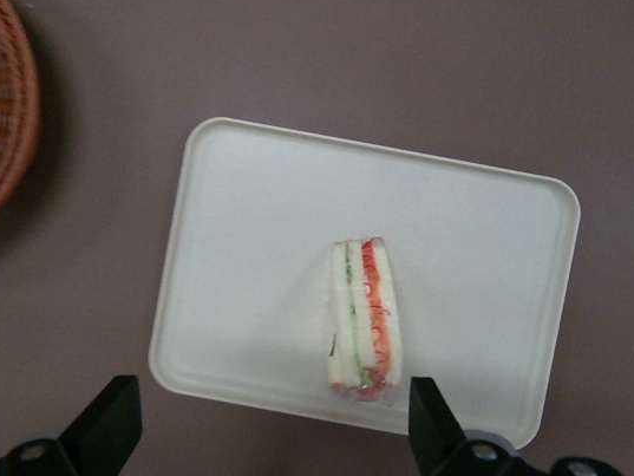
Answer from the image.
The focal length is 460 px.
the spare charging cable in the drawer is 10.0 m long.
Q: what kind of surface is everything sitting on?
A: a plain brownish-grey surface
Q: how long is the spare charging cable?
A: 10.0 m
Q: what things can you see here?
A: a sandwich, a white tray, part of a woven basket and two black gripper fingers.
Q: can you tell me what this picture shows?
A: it's a view from above of a wrapped sandwich on a white tray, with black gripper fingers at the bottom and part of a woven basket at the left edge.
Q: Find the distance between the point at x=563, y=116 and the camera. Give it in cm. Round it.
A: 44cm
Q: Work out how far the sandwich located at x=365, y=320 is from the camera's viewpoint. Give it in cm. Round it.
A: 38cm
